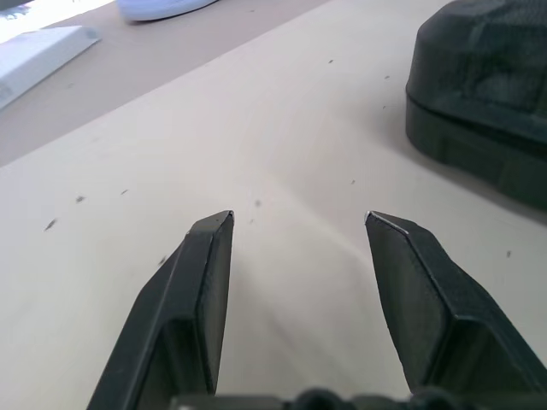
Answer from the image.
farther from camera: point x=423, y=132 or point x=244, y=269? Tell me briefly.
Of point x=423, y=132 and point x=244, y=269, the more distant from the viewpoint is point x=423, y=132.
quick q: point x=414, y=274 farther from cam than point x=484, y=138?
no
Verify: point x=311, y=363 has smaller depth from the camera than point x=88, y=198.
yes
